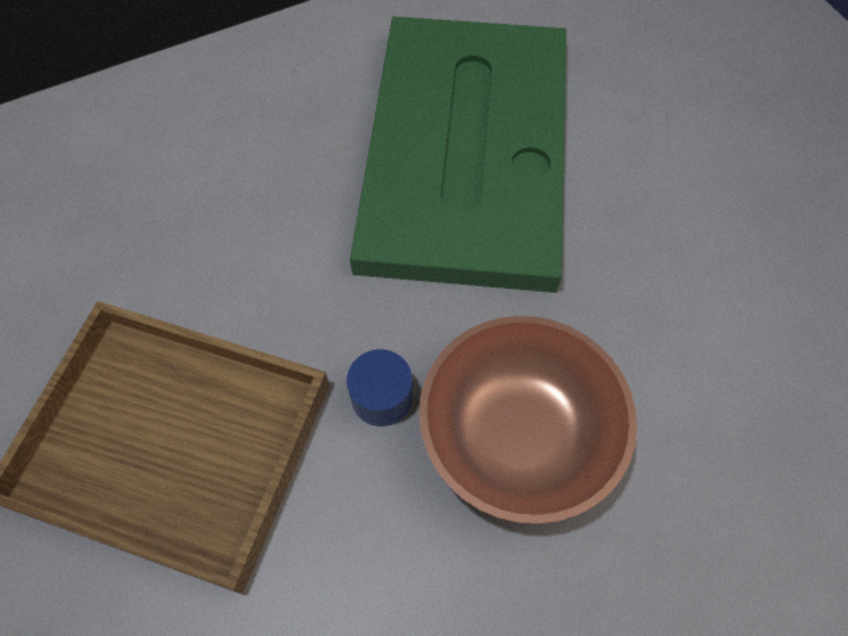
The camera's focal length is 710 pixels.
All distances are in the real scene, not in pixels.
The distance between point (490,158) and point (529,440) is 0.14 m.
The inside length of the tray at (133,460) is 0.10 m.
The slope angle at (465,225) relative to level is 0 deg.
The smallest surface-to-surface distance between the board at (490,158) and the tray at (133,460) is 0.05 m.
